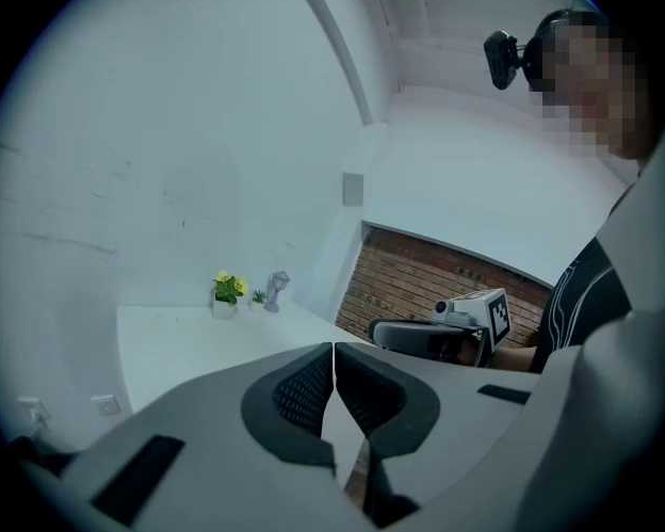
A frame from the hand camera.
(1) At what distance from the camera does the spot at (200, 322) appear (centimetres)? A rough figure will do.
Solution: roughly 38 cm
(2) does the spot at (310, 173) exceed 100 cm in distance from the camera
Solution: nope
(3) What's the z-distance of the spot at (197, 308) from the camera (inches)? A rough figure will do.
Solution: roughly 17 in
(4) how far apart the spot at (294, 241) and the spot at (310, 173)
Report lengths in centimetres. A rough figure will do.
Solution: roughly 34 cm
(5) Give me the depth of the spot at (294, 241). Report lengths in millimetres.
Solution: roughly 772 mm
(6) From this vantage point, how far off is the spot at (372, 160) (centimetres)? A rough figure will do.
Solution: roughly 90 cm
